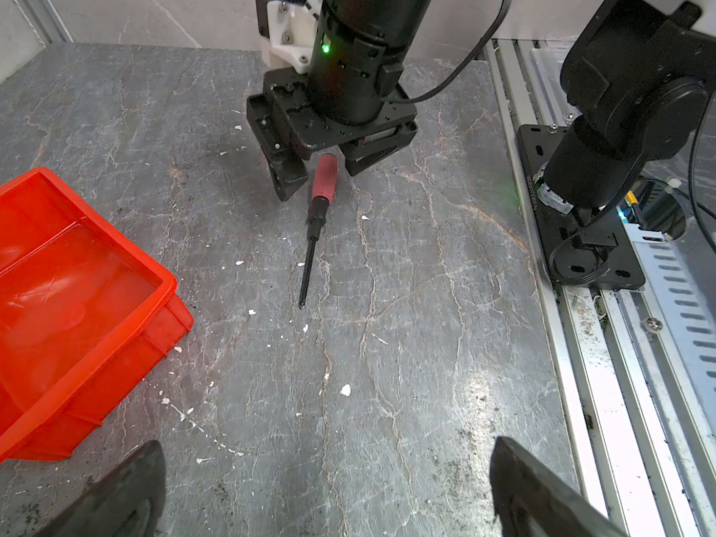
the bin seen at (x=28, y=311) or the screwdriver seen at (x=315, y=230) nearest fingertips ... screwdriver
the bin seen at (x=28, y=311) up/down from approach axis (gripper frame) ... down 2.4 inches
